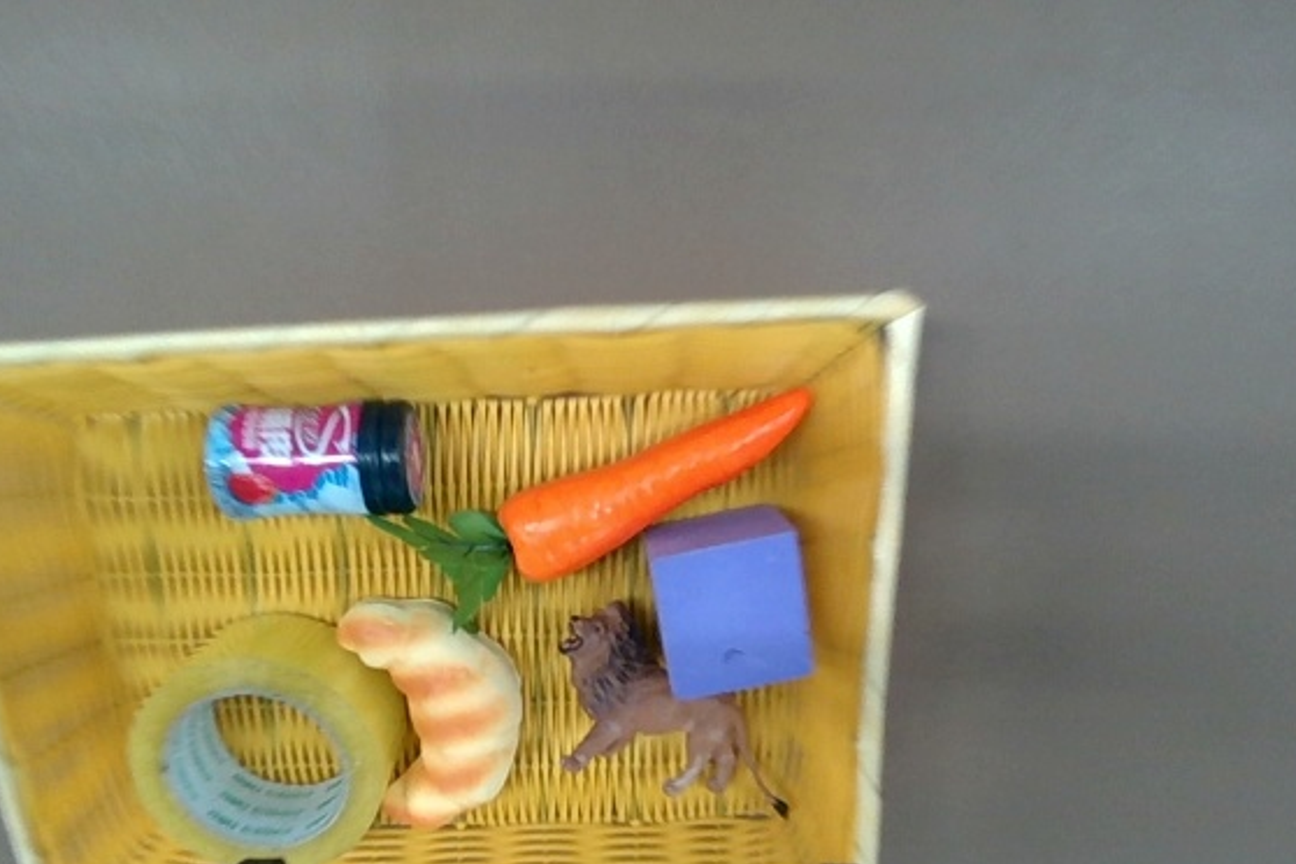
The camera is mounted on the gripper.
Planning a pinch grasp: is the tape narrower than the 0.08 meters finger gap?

No

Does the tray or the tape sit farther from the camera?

The tape

